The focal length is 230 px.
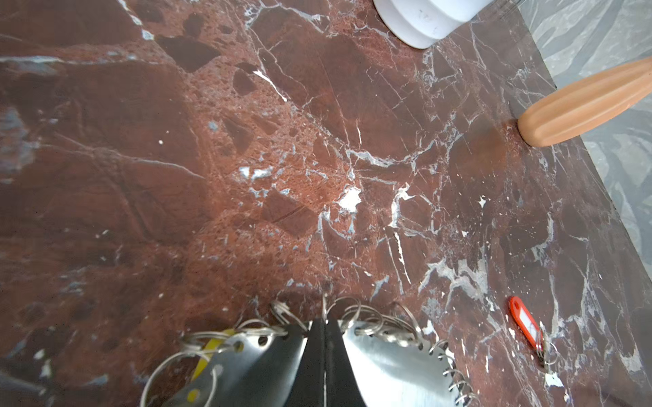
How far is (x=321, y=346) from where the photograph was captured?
7.7 centimetres

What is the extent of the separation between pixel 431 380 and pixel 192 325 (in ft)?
0.449

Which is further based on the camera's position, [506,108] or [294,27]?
[506,108]

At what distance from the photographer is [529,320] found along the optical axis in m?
0.207

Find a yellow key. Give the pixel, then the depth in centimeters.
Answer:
[208, 355], 9.7 centimeters

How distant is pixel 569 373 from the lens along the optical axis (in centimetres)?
21.7

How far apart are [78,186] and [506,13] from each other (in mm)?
668

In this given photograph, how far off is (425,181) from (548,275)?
0.188 meters

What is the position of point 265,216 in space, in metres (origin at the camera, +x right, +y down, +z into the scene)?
(-0.034, 0.007, 0.130)

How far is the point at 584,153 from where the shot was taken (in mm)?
420

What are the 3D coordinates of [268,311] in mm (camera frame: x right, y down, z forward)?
(-29, 52, 118)

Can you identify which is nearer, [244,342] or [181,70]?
[244,342]

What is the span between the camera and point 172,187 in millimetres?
114

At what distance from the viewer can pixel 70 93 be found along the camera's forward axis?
0.347 ft

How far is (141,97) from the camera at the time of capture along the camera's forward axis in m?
0.118

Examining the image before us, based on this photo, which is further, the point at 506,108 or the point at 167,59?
the point at 506,108

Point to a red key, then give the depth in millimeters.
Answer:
(525,326), 201 millimeters

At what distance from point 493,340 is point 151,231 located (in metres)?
0.247

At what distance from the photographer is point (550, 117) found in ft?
0.925
